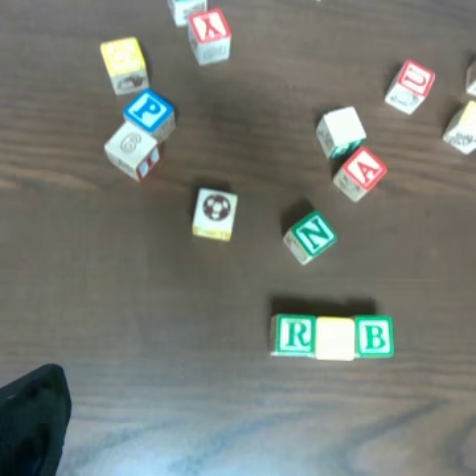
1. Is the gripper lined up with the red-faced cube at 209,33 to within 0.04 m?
nope
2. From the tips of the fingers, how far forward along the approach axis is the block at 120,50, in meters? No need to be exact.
0.31 m
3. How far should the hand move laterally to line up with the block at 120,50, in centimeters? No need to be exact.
left 12 cm
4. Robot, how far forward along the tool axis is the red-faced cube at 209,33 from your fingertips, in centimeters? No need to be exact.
33 cm
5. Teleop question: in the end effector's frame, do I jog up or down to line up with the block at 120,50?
up
